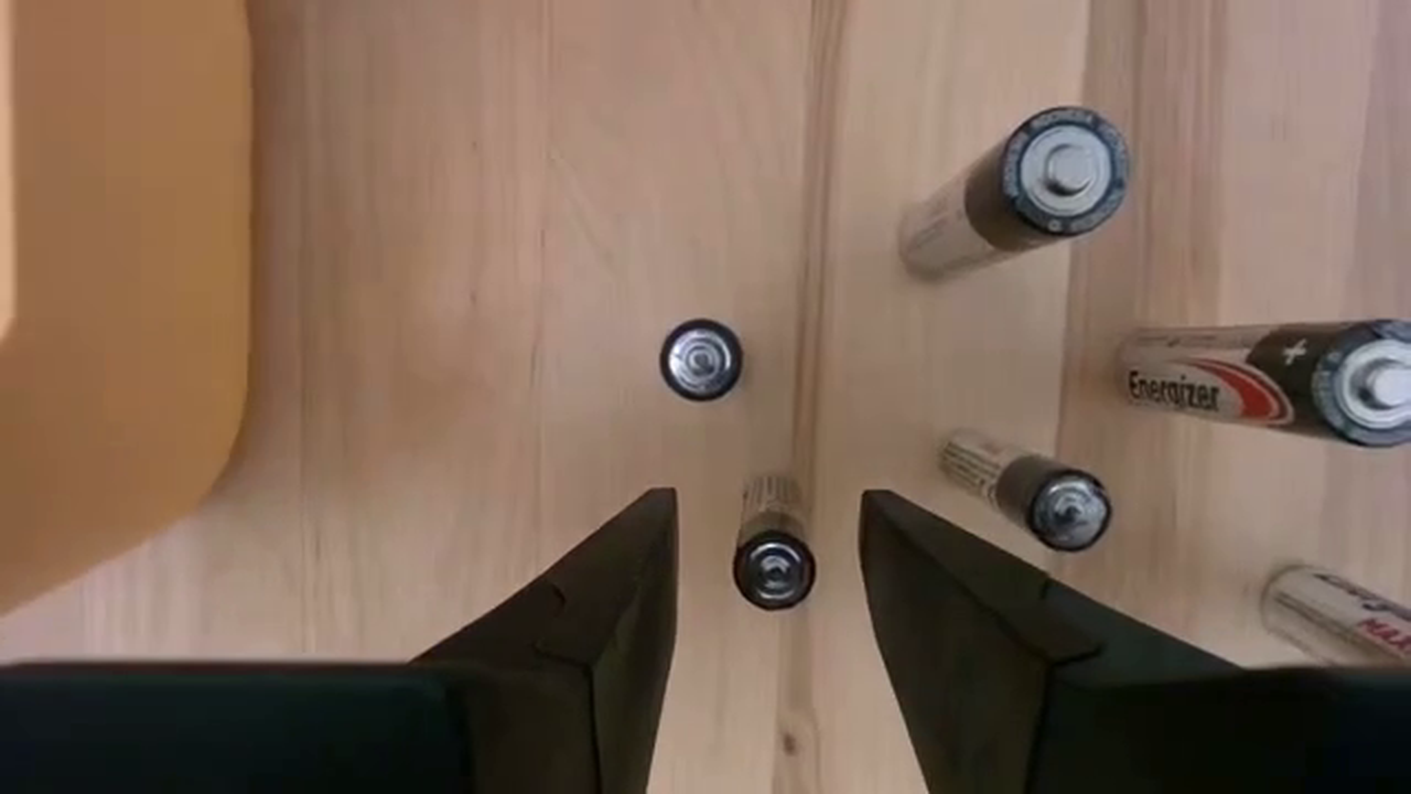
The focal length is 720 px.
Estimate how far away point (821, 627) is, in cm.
13.2
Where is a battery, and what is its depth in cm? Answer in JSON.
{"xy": [1041, 190], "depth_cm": 7.7}
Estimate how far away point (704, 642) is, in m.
0.133
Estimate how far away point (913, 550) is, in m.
0.085
